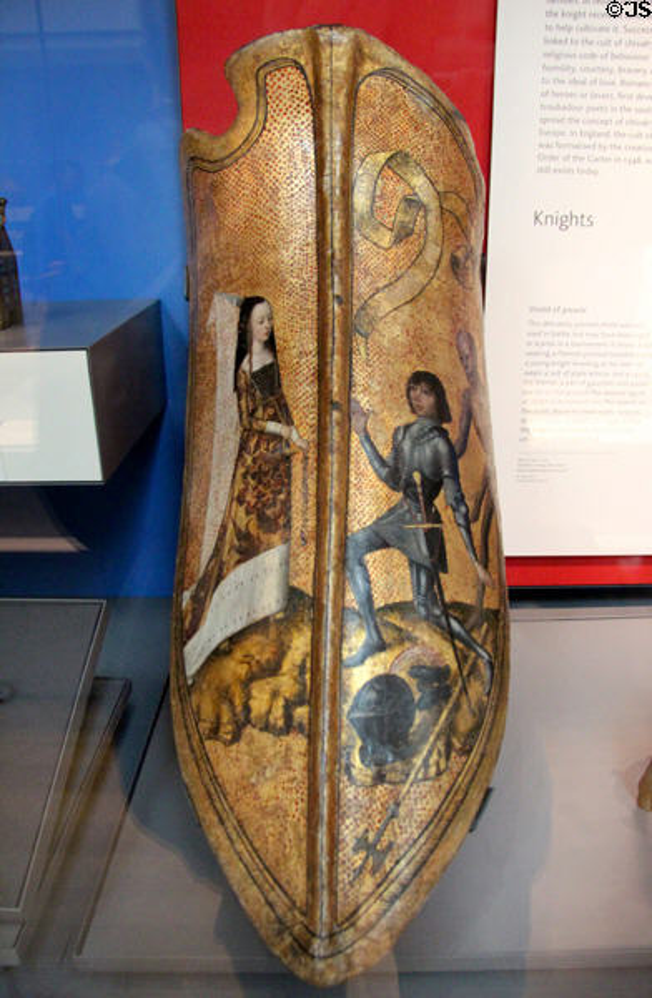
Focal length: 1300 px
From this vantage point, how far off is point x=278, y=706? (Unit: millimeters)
1044 millimeters
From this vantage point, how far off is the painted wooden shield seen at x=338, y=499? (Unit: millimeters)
1091 millimeters
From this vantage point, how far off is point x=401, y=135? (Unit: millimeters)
1164 millimeters
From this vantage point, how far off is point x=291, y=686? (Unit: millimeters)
1045 millimeters
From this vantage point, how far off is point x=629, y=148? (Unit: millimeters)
1459 millimeters
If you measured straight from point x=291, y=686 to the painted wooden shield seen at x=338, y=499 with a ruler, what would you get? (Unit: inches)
6.4 inches
